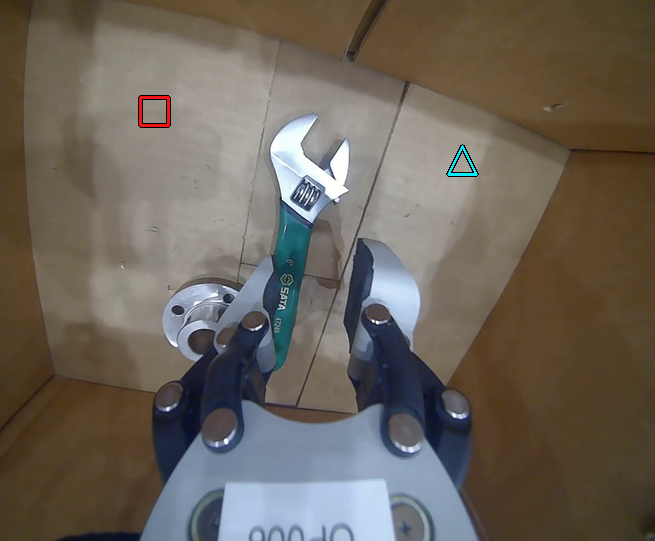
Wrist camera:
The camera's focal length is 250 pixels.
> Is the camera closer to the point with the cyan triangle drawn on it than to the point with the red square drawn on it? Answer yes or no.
no
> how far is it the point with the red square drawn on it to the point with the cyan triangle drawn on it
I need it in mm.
157
